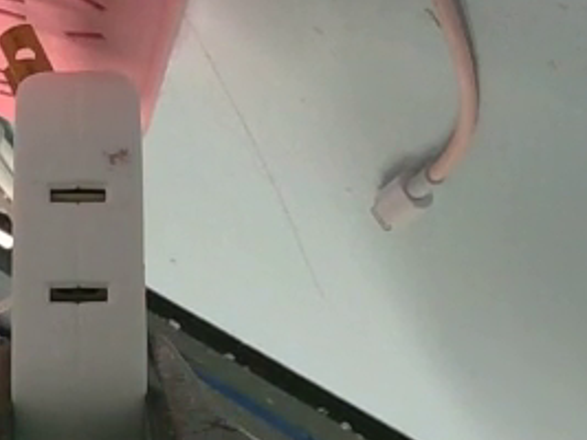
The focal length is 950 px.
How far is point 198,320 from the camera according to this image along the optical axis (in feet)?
1.424

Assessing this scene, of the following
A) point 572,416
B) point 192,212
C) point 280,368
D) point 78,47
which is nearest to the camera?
point 78,47

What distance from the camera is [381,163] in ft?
0.704

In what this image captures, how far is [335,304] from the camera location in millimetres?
307

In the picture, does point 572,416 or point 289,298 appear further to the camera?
point 289,298

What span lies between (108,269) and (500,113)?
87mm

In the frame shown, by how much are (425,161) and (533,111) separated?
0.124 feet

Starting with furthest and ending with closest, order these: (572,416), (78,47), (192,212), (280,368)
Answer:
(280,368) → (192,212) → (572,416) → (78,47)

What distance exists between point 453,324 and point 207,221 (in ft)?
0.302

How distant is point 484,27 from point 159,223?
8.34 inches

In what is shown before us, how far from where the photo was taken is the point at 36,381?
11.0 centimetres

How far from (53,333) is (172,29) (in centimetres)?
6.2

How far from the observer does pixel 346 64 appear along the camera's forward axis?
7.54 inches

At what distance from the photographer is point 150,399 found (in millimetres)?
110

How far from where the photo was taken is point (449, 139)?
19.2cm

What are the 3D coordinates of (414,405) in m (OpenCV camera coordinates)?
(0.040, 0.064, 0.341)

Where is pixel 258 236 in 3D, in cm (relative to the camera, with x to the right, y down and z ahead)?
(-1.2, 0.5, 30.0)

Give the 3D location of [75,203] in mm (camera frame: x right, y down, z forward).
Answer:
(-28, -2, 117)

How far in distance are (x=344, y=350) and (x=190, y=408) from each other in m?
0.235

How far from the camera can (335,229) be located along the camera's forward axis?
0.852 feet

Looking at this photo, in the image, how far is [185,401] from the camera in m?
0.108
